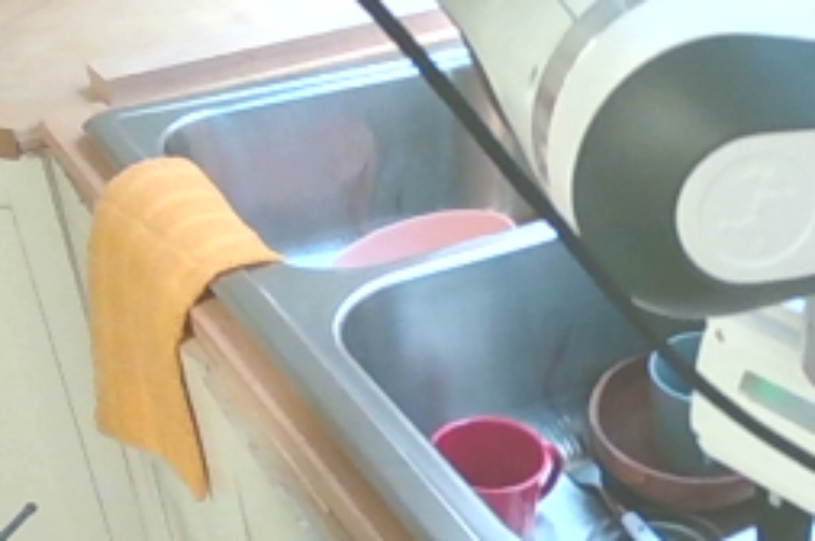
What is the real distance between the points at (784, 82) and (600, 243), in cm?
6.7
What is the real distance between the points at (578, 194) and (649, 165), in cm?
2.5
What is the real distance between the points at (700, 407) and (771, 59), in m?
0.23
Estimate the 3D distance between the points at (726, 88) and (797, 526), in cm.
24.8
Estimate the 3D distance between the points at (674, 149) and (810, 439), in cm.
19.1
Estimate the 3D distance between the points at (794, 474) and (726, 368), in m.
0.05
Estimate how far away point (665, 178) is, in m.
0.34
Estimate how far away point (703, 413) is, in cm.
54.5
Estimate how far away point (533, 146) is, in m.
0.40
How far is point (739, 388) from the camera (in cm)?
52.1
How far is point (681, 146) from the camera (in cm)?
33.7
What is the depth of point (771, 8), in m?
0.34
